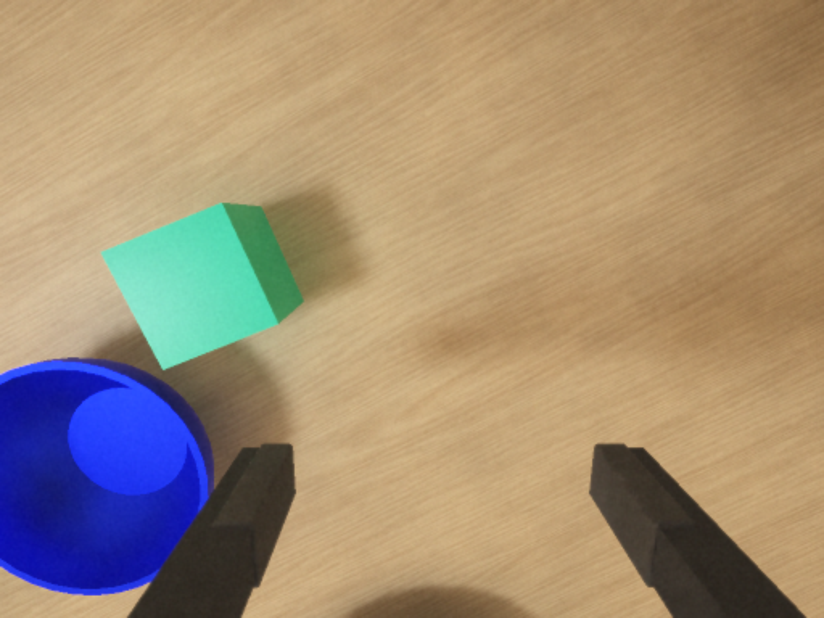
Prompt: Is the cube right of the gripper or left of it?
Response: For the cube, it's left.

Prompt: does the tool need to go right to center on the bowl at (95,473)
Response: nope

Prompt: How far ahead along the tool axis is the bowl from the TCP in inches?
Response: 2.7 inches.

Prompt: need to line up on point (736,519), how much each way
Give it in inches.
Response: Roughly 6.1 inches to the right and 3.1 inches down.

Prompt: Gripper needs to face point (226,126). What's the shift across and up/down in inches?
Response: The move is 3.3 inches to the left and 4.2 inches up.

